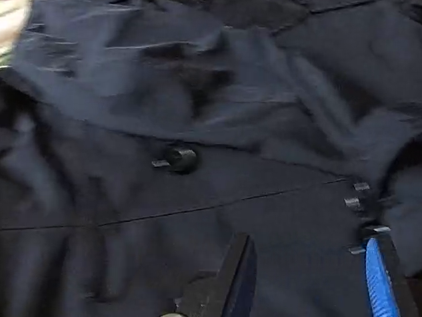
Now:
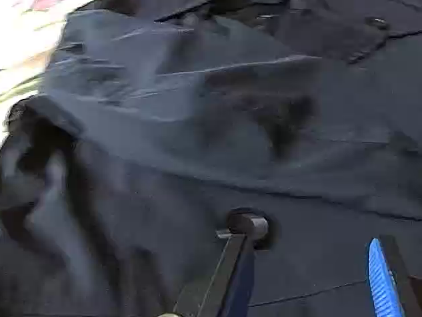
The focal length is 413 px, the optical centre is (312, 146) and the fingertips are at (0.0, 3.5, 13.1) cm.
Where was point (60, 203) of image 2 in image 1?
[29, 149]
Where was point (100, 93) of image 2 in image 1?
[57, 65]
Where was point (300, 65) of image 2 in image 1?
[229, 38]
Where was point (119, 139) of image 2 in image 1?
[71, 101]
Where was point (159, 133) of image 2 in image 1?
[105, 96]
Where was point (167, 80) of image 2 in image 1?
[113, 53]
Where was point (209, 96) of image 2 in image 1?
[146, 66]
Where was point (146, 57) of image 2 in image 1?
[96, 35]
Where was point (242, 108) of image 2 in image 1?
[174, 74]
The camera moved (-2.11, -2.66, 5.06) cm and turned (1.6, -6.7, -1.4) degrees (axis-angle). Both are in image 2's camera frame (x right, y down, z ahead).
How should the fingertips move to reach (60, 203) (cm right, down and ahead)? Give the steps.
Same point in image 1: (29, 149)
Lens distortion: too large to triangulate
Estimated depth ≈ 19.1 cm
Right of the camera ≈ -13.6 cm
Down from the camera ≈ 3.1 cm
Offset = (right, down, depth) - fingertips = (-13.6, 3.1, 19.1) - (0.0, 3.5, 13.1) = (-13.6, -0.4, 6.0) cm
Would closing now pinch that exact spot? no
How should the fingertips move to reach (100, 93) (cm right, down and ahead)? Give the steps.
Same point in image 1: (57, 65)
Lens distortion: too large to triangulate
Estimated depth ≈ 25.8 cm
Right of the camera ≈ -14.7 cm
Down from the camera ≈ -3.6 cm
Offset = (right, down, depth) - fingertips = (-14.7, -3.6, 25.8) - (0.0, 3.5, 13.1) = (-14.7, -7.1, 12.7) cm
Would closing now pinch that exact spot? no
